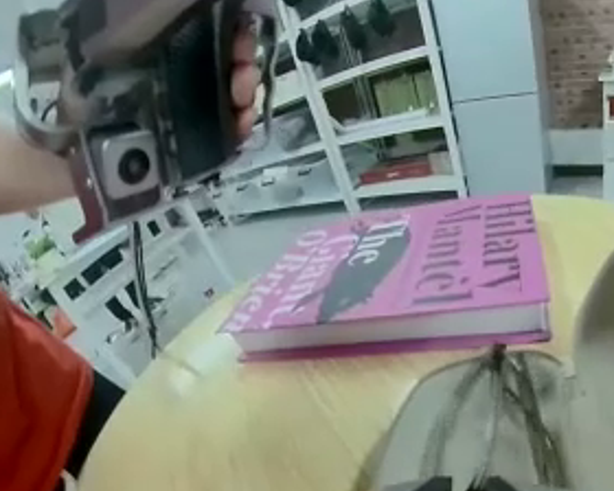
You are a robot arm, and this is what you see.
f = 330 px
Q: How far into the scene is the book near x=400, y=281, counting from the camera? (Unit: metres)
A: 0.217 m.
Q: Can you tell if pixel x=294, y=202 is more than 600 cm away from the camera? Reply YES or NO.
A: NO
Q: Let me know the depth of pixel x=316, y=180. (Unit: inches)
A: Looks like 124.8 in.
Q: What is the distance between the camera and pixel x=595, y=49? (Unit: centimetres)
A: Approximately 152.9 cm.
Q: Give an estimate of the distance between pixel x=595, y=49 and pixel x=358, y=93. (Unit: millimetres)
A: Roughly 1851 mm.
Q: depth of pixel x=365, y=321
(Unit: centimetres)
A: Approximately 20.0 cm.
